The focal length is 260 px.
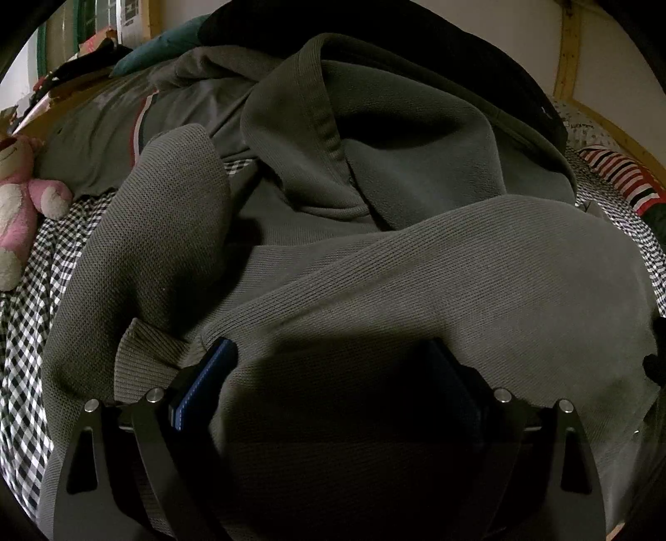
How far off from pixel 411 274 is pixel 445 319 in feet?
0.090

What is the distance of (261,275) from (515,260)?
14.4 cm

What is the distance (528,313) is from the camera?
109mm

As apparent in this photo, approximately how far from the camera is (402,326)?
11.0cm

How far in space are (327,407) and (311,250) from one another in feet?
0.271

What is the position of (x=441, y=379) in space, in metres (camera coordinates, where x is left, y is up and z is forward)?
(-0.044, -0.042, 0.089)

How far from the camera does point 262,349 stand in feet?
0.366

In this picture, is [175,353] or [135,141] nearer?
[175,353]

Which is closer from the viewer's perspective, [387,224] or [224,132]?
[387,224]

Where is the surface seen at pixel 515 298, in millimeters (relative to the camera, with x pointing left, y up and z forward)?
(-99, -12, 110)

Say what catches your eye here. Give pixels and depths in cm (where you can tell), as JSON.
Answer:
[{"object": "pink plush toy", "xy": [21, 196]}, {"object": "large grey-green hoodie", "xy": [416, 271], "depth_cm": 11.4}, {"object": "black garment", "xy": [416, 42]}]

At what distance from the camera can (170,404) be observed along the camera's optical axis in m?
0.063

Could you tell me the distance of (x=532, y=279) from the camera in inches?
4.33

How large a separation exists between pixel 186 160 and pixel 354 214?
0.406 ft

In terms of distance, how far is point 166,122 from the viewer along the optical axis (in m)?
0.256

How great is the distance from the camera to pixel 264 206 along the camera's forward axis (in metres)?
0.199

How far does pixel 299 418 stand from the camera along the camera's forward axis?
94mm

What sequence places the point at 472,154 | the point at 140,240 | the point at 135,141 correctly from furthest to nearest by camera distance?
the point at 135,141 → the point at 472,154 → the point at 140,240
